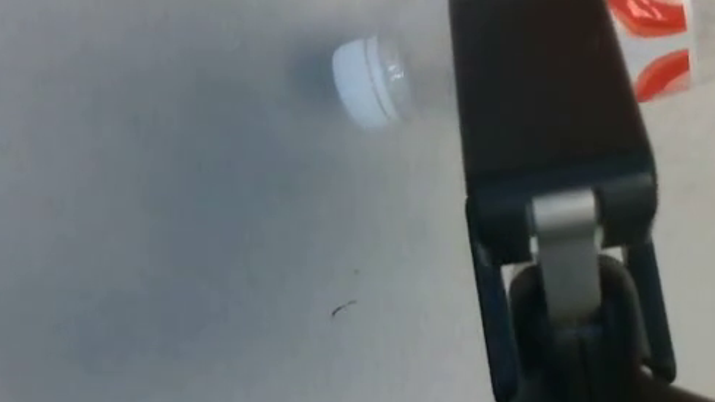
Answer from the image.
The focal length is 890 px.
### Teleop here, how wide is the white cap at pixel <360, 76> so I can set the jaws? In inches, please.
0.7 in

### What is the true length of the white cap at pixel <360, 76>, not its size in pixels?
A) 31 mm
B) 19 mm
A) 31 mm

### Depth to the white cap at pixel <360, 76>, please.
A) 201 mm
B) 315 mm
B) 315 mm

